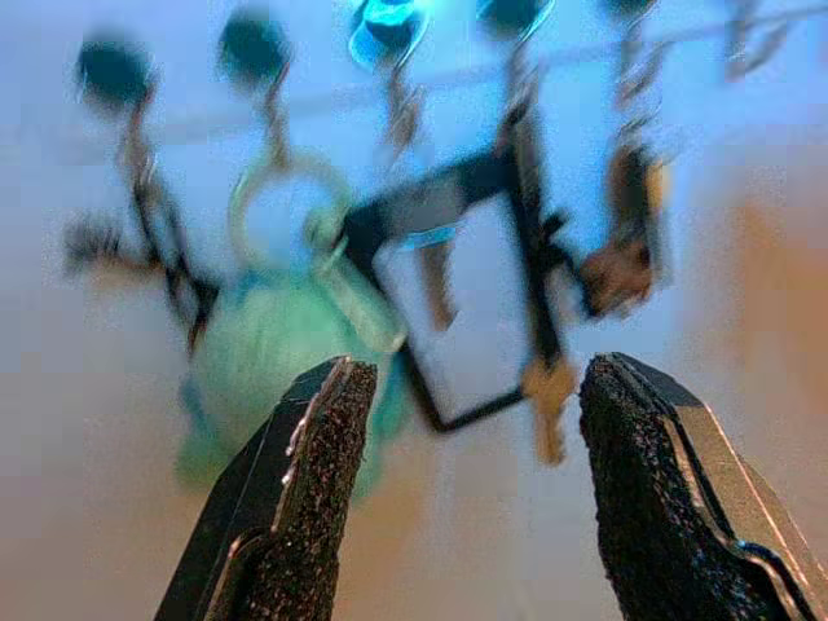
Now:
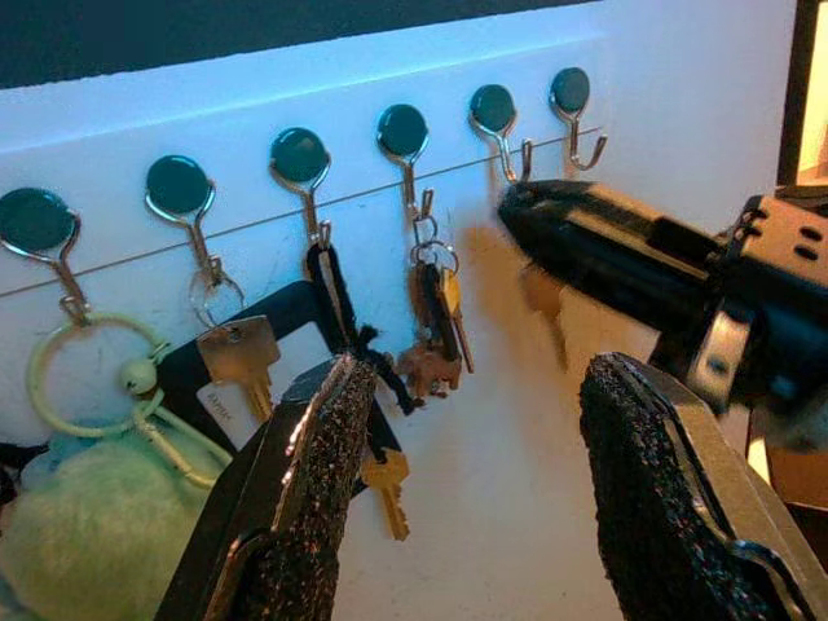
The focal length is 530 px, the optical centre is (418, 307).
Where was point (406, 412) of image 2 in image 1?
[587, 318]
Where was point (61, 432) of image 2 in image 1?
[251, 269]
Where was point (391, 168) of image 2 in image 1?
[610, 31]
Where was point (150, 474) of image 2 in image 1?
[326, 319]
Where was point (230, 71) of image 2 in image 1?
out of view
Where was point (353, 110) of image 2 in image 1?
out of view
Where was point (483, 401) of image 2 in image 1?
[673, 329]
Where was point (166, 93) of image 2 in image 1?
out of view
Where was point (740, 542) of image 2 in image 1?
on the gripper
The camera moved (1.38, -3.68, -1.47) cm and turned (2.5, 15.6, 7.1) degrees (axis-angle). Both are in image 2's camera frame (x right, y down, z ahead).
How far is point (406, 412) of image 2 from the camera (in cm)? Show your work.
Same point in image 1: (587, 318)
Lens distortion: small
With the camera's turn undone = (587, 318) rotated by (-2.5, -15.6, -7.1) degrees = (439, 329)
Shift in y = 329 - 412 = -83 px
Pixels from centre = 329 - 307 = 22 px
Depth = (focal length * move down - pixels from centre * move ahead) / shift = (530 * (-3.68) - 22 * (-1.47)) / (-83) = (-1950.4 - (-32.34)) / (-83) = -1918.06 / (-83) = 23.1 cm
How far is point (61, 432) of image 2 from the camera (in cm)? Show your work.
Same point in image 1: (251, 269)
Lens distortion: small
With the camera's turn undone = (251, 269) rotated by (-2.5, -15.6, -7.1) degrees = (71, 322)
Shift in y = 322 - 432 = -110 px
Pixels from centre = 322 - 307 = 15 px
Depth = (focal length * move down - pixels from centre * move ahead) / shift = (530 * (-3.68) - 15 * (-1.47)) / (-110) = (-1950.4 - (-22.05)) / (-110) = -1928.35 / (-110) = 17.5 cm
